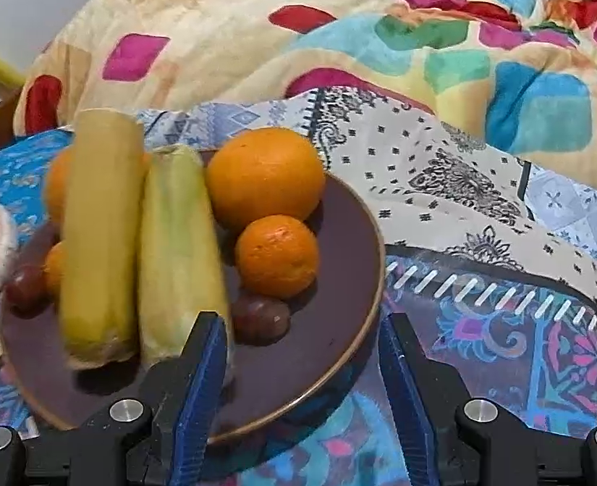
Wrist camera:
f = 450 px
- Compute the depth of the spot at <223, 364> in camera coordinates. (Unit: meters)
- About 0.110 meters.
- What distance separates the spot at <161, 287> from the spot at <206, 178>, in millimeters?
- About 80 millimeters.
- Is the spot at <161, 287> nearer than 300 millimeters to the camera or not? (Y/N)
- Y.
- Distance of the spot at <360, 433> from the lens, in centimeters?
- About 16.3 centimeters.
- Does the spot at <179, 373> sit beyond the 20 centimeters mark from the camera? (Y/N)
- N.
